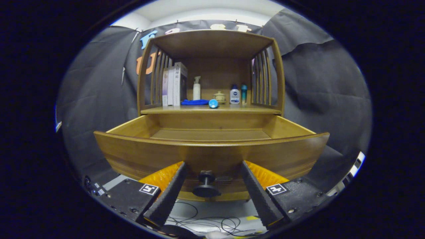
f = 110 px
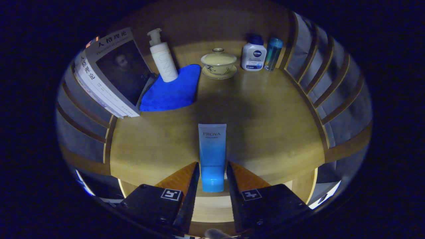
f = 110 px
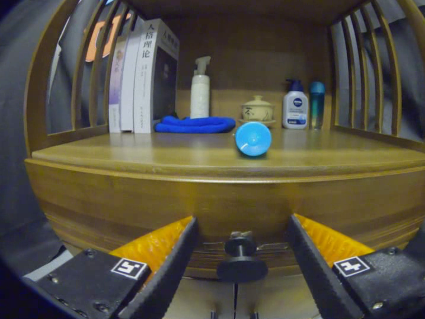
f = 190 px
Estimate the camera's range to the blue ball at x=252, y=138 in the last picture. The camera is 15.7 cm from the blue ball at x=252, y=138 in the last picture.
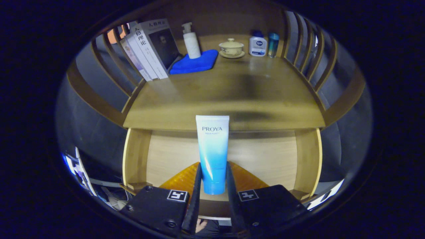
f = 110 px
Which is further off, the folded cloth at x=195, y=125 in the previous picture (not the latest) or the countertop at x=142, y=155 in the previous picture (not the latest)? I'd go with the folded cloth.
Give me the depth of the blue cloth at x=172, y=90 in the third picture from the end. About 21.5 cm from the camera.
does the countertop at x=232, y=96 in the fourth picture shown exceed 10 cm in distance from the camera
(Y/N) Y
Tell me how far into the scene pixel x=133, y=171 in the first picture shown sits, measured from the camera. Roughly 15.1 cm from the viewpoint.
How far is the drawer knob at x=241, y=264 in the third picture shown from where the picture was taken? Somewhere near 10.5 cm.
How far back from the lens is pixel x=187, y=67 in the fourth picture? I'd say 27.1 cm.
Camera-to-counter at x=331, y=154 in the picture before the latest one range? Its depth is about 16.2 cm.
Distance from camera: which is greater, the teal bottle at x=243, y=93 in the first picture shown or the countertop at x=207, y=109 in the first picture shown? That would be the teal bottle.
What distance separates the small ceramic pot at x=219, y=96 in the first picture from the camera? 58.6 cm, roughly.
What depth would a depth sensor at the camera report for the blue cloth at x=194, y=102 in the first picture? About 52.2 cm from the camera.
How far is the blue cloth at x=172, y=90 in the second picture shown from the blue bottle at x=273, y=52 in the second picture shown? My estimate is 29.1 cm.
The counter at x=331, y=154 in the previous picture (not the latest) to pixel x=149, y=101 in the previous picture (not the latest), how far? Roughly 30.0 cm in a straight line.
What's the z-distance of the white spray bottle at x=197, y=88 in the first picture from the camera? Around 59.8 cm.
